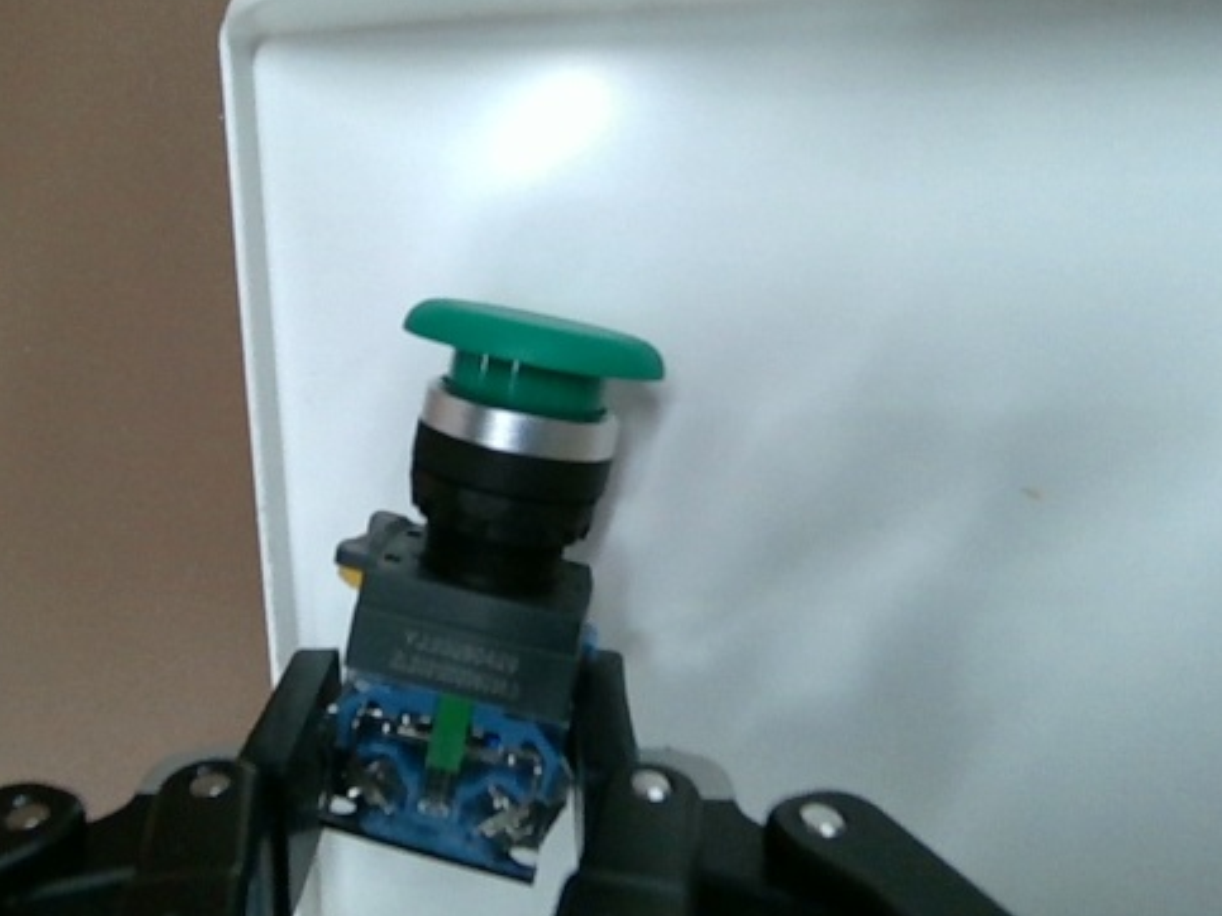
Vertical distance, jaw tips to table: 3.7 inches.
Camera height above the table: 9.6 inches.
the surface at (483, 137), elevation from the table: 2.3 inches.
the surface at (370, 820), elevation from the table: 4.7 inches.
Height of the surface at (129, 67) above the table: 0.0 inches.
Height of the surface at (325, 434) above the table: 2.2 inches.
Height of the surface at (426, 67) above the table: 2.4 inches.
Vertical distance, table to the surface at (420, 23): 2.4 inches.
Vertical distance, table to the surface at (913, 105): 2.4 inches.
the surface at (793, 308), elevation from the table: 2.4 inches.
